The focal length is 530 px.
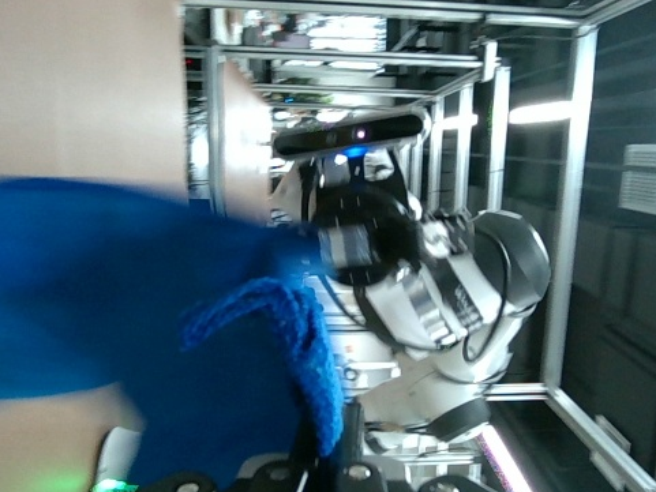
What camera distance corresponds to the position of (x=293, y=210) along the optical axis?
12.37 inches

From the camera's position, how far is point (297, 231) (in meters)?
0.185

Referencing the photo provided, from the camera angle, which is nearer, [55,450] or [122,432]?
[55,450]

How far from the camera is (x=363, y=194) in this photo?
1.024 ft

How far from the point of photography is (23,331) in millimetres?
172

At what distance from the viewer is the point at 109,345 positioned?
175mm

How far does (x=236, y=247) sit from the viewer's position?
17.8 centimetres

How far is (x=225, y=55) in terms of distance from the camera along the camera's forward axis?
1886 mm

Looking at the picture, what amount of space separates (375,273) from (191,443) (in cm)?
16.5

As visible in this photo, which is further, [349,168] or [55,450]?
[55,450]

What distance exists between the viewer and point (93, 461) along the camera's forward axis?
34.25 inches

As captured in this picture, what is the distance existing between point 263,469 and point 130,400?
0.069m

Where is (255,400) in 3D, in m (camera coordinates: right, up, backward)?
(-0.021, -0.046, -0.159)

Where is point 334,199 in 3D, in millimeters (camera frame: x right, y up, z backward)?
(4, 27, -310)

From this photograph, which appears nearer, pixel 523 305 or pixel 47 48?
pixel 523 305

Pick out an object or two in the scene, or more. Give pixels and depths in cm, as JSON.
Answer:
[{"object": "towel", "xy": [128, 316], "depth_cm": 17.5}]

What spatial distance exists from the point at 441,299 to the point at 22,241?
0.340 meters

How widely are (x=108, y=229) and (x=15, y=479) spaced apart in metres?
0.640
